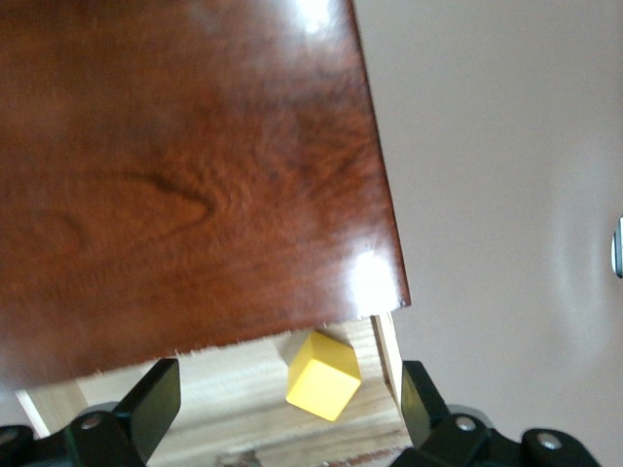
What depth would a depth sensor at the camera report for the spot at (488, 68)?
432 millimetres.
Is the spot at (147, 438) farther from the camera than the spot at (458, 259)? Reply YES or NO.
NO.
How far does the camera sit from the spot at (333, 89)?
231 millimetres.
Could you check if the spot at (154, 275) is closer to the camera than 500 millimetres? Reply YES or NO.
YES.
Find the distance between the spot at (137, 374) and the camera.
369 millimetres.
